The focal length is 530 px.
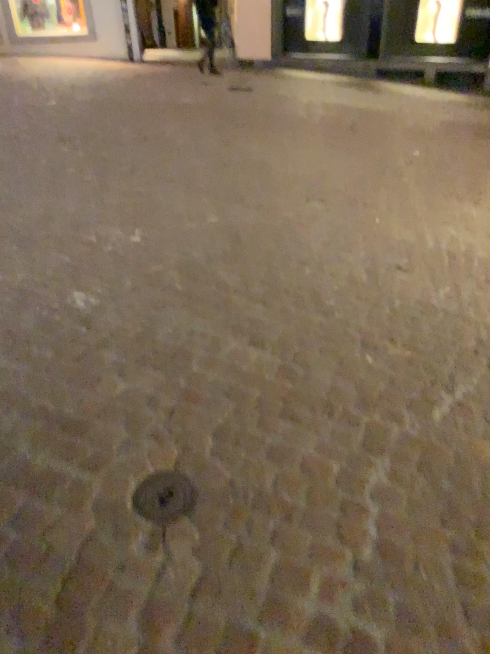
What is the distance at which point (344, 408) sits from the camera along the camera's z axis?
1993 millimetres

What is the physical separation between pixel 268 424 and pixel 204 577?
634 millimetres

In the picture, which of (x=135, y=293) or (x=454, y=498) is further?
(x=135, y=293)

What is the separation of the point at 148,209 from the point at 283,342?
1.94 metres

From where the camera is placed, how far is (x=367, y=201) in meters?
4.40

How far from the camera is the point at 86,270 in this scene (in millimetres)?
2912

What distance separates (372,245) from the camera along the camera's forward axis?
3.54 m

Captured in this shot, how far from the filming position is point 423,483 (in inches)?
66.4

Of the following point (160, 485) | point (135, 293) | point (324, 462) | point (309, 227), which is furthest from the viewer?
point (309, 227)

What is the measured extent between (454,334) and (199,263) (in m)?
1.43

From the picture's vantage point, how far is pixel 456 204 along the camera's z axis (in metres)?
4.51

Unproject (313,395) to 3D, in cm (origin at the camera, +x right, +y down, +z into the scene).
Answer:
(27, 29, 205)

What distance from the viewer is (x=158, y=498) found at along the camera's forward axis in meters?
1.58

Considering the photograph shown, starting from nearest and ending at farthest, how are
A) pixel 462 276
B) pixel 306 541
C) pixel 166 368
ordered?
pixel 306 541
pixel 166 368
pixel 462 276

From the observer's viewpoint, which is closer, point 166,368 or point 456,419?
point 456,419

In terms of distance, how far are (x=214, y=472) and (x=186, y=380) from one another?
0.49 m

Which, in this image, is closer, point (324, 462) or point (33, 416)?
point (324, 462)

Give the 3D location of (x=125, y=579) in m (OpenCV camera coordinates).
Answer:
(-0.30, 0.65, 1.34)

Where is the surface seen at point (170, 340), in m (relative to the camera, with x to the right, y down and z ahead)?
(-0.32, 0.09, 2.33)

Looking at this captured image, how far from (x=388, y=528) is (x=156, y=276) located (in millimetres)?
1834

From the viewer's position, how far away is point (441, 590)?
4.48 feet

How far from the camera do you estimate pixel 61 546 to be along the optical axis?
1416 mm

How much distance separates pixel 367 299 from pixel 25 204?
8.31 feet
